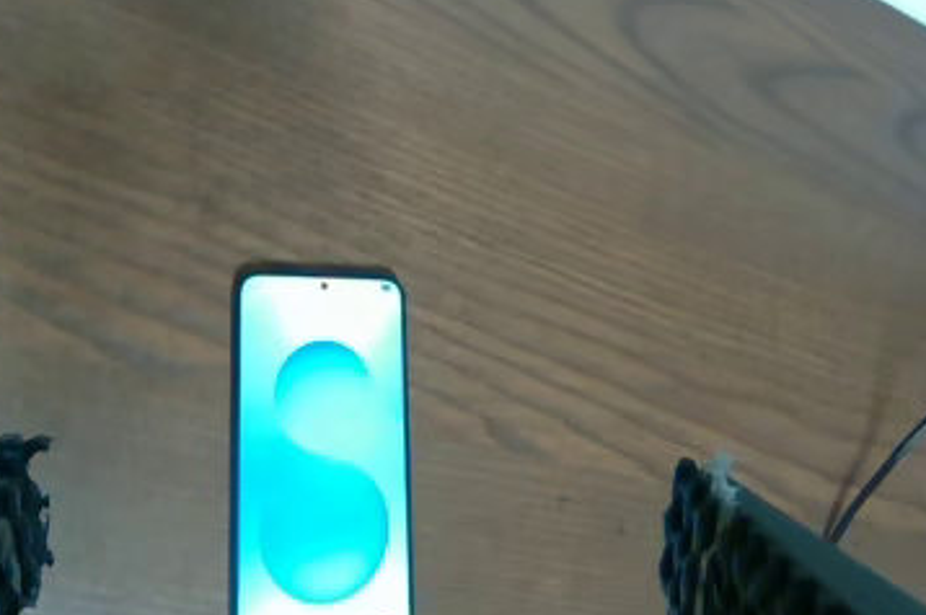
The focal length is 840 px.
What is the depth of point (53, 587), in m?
0.294
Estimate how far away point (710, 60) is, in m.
0.488
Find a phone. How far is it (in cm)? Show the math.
Position in the image: (322, 453)
Edges: (231, 475), (407, 475)
Apparent size = 407 − 231 = 176 px
Real size ≈ 7.4 cm
Depth = focal length × real size ÷ apparent size = 840 × 7.4 ÷ 176 = 35.3 cm
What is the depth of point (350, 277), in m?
0.363
